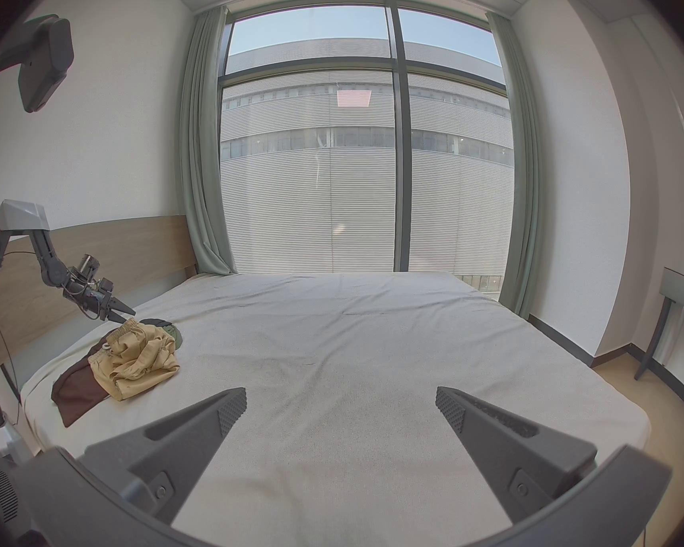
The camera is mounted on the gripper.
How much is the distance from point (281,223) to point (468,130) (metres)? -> 1.619 metres.
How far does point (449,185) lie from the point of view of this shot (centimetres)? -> 135.5 centimetres.
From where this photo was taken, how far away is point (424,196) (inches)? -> 54.5 inches.
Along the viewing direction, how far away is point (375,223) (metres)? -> 1.533 metres.
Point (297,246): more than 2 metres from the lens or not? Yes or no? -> No.
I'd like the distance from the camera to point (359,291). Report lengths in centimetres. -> 105.2 centimetres.
